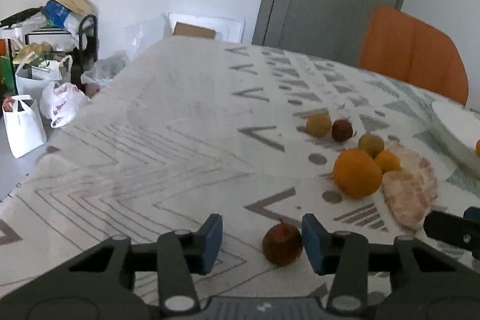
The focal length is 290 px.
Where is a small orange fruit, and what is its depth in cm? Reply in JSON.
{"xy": [358, 176], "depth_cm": 22.2}
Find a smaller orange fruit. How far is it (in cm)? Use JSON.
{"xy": [388, 162], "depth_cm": 26.7}
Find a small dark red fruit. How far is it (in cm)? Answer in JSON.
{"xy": [282, 241], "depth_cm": 15.5}
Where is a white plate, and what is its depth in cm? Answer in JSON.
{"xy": [456, 126], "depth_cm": 41.7}
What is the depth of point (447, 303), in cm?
5.1
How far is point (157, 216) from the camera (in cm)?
17.5
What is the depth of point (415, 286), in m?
0.061
